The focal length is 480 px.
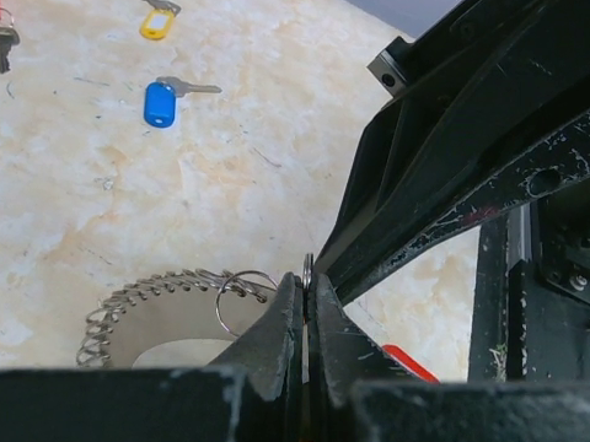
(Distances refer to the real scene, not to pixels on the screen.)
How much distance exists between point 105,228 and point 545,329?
0.32 meters

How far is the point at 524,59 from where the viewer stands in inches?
4.86

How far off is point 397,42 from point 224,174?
18.8 centimetres

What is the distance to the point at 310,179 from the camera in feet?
1.24

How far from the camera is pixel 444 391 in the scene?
33 millimetres

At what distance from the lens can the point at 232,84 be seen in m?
0.42

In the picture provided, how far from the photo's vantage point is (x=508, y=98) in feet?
0.43

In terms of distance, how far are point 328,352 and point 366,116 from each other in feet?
1.32

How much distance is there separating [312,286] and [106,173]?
0.22 meters

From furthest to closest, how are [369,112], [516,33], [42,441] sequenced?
[369,112]
[516,33]
[42,441]

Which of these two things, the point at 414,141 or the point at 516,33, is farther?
the point at 414,141

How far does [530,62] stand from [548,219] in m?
0.36

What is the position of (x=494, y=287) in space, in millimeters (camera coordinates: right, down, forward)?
(167, 56, 397)

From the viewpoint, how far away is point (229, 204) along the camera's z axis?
0.33 m

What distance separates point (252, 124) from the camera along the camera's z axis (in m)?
0.39

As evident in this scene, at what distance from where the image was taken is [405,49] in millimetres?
186

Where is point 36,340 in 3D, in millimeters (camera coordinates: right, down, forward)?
(-126, 58, 233)

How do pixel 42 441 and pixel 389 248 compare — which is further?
pixel 389 248

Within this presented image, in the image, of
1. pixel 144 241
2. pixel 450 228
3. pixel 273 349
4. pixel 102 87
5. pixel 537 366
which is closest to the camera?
pixel 273 349

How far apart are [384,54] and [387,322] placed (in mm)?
187

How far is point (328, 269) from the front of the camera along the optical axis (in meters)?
0.15

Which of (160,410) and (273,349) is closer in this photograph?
(160,410)

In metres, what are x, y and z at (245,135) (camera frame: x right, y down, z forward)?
(-0.039, -0.068, 0.383)
